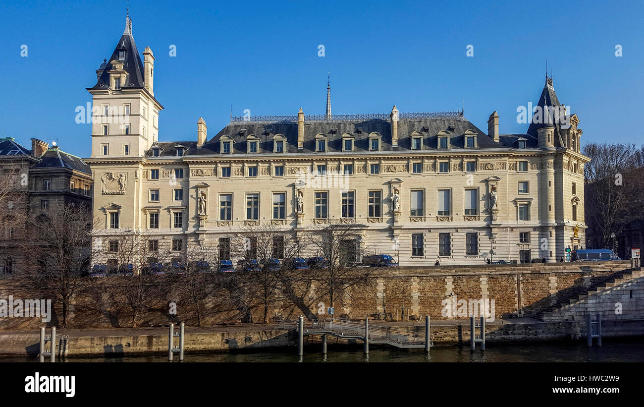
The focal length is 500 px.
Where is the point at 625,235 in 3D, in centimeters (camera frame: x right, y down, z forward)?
(4360, 456, 7200)

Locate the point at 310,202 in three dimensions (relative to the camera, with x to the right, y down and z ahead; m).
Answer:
(-1.22, -0.10, 52.34)

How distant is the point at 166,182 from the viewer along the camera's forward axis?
5434 cm

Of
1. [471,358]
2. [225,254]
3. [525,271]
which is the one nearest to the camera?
[471,358]

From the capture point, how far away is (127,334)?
33312 millimetres

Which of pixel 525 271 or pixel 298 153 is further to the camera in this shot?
pixel 298 153

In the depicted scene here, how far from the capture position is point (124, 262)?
40250mm

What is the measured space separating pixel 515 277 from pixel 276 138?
27.4 m

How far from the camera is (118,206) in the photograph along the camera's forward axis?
53.3m

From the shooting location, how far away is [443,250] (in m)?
50.7

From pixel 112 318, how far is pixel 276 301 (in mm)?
12657

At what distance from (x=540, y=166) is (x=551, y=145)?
241 centimetres

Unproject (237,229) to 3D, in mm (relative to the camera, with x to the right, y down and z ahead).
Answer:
(-8805, 2721, 51938)

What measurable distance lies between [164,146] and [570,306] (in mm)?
43463

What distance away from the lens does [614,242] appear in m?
57.7

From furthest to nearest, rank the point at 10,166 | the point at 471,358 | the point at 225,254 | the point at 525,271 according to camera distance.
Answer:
the point at 10,166 → the point at 225,254 → the point at 525,271 → the point at 471,358

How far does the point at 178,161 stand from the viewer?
5403cm

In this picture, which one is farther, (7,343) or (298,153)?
(298,153)

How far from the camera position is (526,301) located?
39469 mm

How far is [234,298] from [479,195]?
2736 cm

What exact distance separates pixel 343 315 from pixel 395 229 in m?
14.4

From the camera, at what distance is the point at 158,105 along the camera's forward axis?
5984 cm
